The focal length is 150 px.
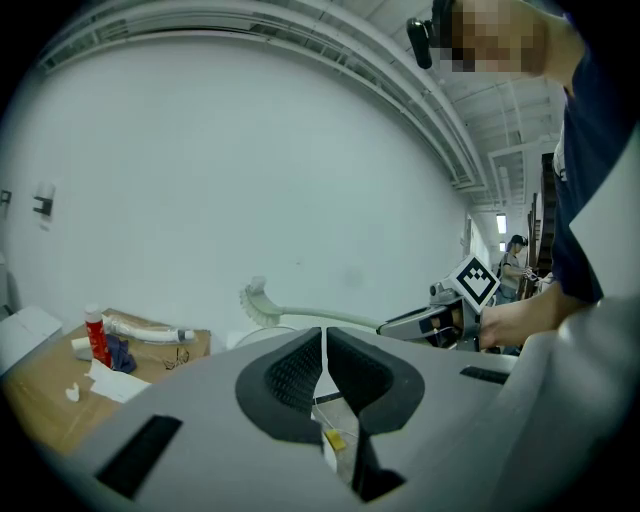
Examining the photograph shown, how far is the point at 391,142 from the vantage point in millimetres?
1045

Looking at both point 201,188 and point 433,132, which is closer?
point 201,188

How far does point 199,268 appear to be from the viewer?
0.554 metres

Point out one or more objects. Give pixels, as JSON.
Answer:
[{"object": "brush", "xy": [301, 312]}]

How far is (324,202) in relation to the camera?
0.804m

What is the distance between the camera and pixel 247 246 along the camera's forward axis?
25.45 inches

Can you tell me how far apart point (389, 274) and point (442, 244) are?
110.6 centimetres

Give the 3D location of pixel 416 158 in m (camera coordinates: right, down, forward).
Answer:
(0.971, -0.988, 1.227)

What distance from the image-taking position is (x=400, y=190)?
1099 mm

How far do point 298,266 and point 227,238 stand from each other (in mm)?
362

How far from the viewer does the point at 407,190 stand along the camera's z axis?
3.754 feet

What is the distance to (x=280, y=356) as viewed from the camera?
0.067 metres

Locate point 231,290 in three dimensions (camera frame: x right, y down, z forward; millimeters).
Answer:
(-408, 161, 620)

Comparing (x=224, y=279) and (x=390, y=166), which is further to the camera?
(x=390, y=166)

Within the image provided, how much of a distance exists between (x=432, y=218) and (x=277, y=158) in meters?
1.583

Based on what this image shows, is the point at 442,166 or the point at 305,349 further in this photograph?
the point at 442,166

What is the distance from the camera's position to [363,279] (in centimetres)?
95.1

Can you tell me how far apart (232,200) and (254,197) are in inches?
4.00
